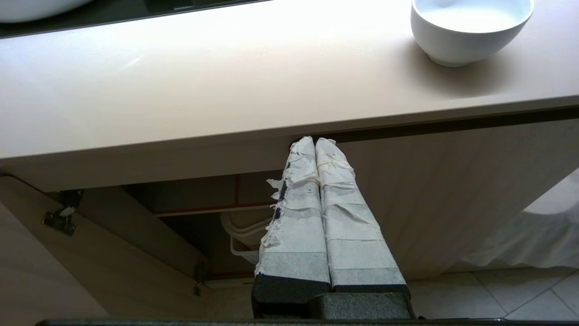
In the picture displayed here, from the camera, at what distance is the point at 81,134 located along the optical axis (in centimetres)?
34.3

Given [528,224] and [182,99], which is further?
[528,224]

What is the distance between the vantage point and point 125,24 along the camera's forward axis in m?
0.464

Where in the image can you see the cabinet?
(189, 226)

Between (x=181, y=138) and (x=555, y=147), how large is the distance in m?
0.453

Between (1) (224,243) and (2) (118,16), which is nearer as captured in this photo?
(2) (118,16)

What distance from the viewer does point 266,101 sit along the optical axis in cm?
34.2

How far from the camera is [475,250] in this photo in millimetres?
746

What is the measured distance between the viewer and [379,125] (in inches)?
12.67

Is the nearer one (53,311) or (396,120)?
(396,120)

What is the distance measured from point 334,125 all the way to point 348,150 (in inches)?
1.60

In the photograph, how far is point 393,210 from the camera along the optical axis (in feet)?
1.642

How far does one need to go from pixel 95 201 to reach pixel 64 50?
260 millimetres

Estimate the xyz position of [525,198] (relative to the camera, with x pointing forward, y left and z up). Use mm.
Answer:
(492, -397, -56)

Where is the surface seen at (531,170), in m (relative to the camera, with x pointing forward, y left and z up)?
(0.408, -0.338, -0.006)

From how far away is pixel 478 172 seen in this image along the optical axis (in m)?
0.406

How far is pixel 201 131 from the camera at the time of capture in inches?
12.79

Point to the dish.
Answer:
[470,27]

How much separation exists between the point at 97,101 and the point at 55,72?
0.111 metres
